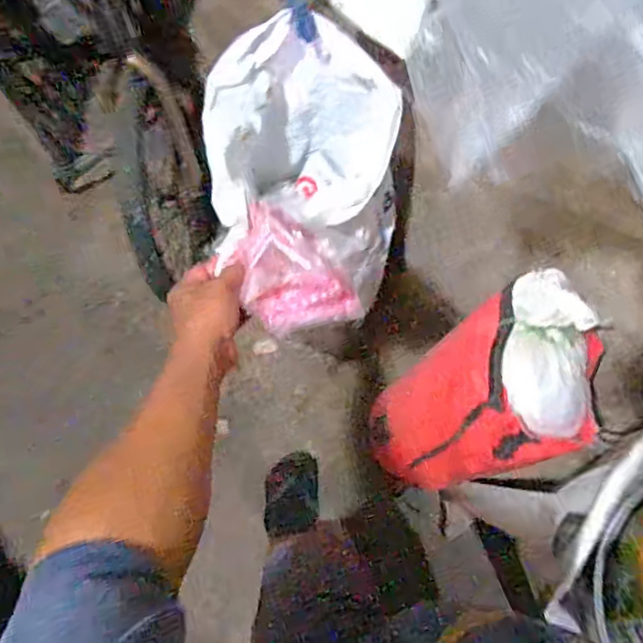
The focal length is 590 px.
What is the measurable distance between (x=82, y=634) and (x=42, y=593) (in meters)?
0.031

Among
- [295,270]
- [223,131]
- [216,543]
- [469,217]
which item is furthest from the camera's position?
[216,543]

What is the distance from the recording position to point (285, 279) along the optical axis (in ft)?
1.744

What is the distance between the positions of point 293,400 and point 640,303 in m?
0.845

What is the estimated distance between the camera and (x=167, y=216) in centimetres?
121.7

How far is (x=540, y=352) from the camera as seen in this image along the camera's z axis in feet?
2.811

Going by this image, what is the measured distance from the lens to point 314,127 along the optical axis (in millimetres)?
1162

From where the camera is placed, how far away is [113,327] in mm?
1235

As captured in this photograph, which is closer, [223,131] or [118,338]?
[223,131]

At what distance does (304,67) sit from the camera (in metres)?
1.027

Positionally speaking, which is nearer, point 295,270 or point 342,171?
point 295,270

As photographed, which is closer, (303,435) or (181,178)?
(181,178)

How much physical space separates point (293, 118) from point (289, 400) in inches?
26.52

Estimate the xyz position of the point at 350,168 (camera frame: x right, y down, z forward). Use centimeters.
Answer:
(6.2, -32.2, 123.9)

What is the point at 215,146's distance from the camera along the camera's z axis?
0.917 metres

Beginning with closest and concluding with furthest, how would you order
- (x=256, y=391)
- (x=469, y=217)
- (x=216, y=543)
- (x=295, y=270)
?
(x=295, y=270) < (x=469, y=217) < (x=216, y=543) < (x=256, y=391)

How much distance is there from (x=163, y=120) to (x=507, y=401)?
847 mm

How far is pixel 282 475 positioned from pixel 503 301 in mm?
652

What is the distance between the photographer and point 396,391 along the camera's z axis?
3.820ft

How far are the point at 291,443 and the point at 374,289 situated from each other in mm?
458

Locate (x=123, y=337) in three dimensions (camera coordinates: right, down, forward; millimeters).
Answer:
(-413, 34, 1228)

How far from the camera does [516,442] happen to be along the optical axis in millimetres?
858

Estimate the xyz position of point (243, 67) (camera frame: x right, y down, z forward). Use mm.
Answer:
(-120, -388, 901)
